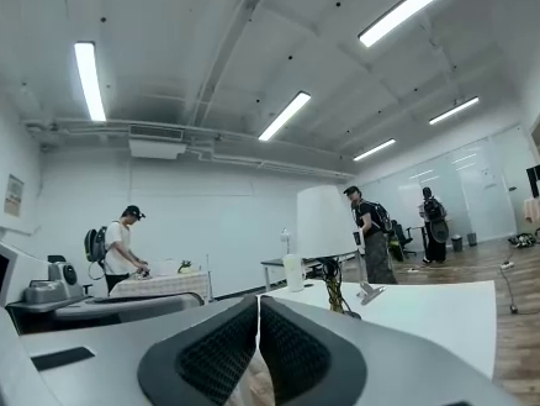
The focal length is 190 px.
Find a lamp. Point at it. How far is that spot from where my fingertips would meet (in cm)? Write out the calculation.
Where the fingertips would meet: at (250, 287), depth ≈ 10.7 cm
Lamp: at (324, 228), depth ≈ 40.2 cm
Forward = object depth − fingertip depth = 40.2 − 10.7 = 29.5 cm
Right of the fingertips ≈ 14.7 cm
Down from the fingertips ≈ 1.2 cm
Distance = √(forward² + right² + down²) = √(29.5² + 14.7² + 1.2²) = 33.0 cm
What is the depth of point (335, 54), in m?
2.327
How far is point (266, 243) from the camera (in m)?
3.912
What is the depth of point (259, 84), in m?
2.773
